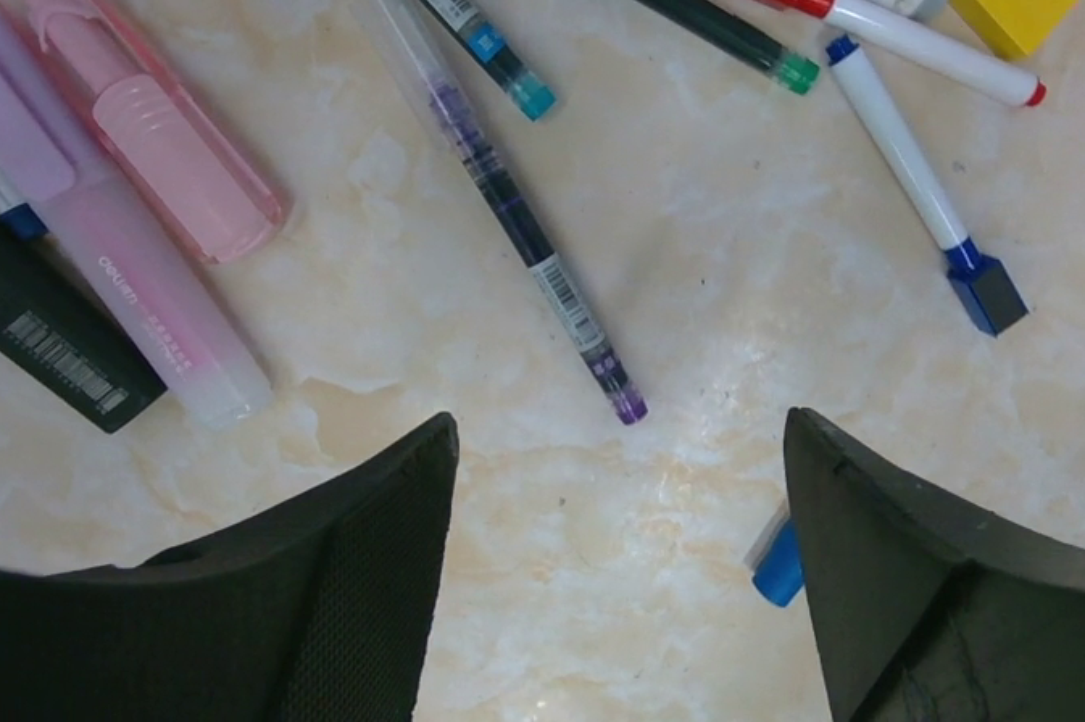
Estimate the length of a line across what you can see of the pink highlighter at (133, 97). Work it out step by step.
Real span ≈ 2.4 cm
Edges: (93, 130), (169, 70)
Span in the image = √((169 - 93)² + (130 - 70)²) = 97 px
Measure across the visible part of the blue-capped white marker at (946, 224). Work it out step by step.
Real span ≈ 10.3 cm
Edges: (835, 39), (1008, 327)
Span in the image = √((1008 - 835)² + (327 - 39)²) = 336 px
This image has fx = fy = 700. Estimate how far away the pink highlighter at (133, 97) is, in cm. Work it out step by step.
Depth = focal length · real span / span in the image = 700 · 2.4 / 97 = 17.3 cm
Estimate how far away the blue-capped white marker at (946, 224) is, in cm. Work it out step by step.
Depth = focal length · real span / span in the image = 700 · 10.3 / 336 = 21.5 cm
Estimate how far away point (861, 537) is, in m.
0.10
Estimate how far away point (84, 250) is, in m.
0.18
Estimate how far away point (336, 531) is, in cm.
8.3
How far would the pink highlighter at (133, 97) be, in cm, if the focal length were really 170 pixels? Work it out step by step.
Depth = focal length · real span / span in the image = 170 · 2.4 / 97 = 4.2 cm
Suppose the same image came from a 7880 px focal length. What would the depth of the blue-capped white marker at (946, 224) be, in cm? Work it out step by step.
Depth = focal length · real span / span in the image = 7880 · 10.3 / 336 = 241.6 cm
